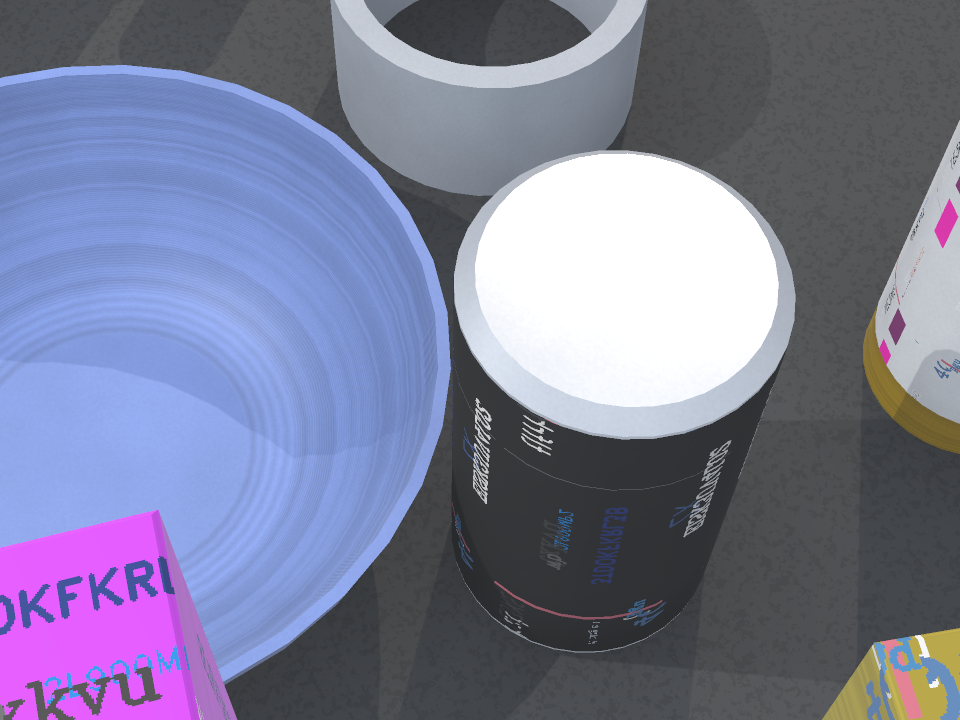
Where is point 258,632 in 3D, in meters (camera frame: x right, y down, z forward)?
(-0.051, 0.063, 0.359)

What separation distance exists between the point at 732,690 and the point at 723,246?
13.2cm

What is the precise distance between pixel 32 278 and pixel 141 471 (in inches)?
2.59

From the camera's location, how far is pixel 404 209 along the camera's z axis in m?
0.388

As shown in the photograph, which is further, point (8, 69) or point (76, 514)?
point (8, 69)

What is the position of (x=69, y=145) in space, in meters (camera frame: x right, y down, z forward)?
(-0.111, -0.058, 0.420)

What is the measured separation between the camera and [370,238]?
0.400 meters

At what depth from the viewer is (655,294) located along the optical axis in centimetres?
29.4

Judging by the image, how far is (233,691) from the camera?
0.379 meters

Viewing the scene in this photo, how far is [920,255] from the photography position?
37.8 cm

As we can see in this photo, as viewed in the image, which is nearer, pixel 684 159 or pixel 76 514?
pixel 76 514

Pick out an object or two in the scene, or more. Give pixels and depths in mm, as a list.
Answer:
- can [607,390]: 283 mm

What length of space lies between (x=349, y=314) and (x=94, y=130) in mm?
86

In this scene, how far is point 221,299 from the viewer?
0.427 m

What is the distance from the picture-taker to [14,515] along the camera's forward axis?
0.397 m

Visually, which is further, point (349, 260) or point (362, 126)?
point (362, 126)

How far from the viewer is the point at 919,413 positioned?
0.410 meters

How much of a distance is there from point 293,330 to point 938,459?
0.578 feet
